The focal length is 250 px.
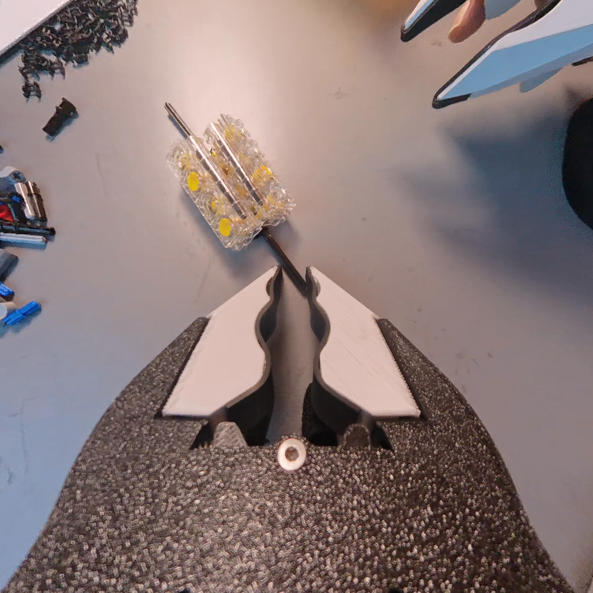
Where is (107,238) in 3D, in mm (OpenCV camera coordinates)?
(-114, -35, 150)

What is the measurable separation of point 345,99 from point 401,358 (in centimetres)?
19.4

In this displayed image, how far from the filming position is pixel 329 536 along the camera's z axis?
0.136 ft

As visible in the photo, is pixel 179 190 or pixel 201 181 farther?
pixel 179 190

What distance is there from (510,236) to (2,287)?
315 mm

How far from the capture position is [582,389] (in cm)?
15.8

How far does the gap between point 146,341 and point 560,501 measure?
256 millimetres

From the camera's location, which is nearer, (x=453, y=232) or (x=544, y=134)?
(x=453, y=232)

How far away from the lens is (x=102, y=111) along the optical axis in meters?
0.163

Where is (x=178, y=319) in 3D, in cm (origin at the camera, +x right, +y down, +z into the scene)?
(-6.9, 1.4, 14.6)

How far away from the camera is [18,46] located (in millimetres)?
166

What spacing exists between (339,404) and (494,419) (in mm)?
143

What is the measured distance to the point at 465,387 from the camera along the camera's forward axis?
15.3 cm

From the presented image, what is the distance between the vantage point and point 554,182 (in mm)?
185

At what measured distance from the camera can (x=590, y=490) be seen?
0.482 ft

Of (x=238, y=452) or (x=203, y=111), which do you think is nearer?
(x=238, y=452)

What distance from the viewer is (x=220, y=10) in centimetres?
18.6
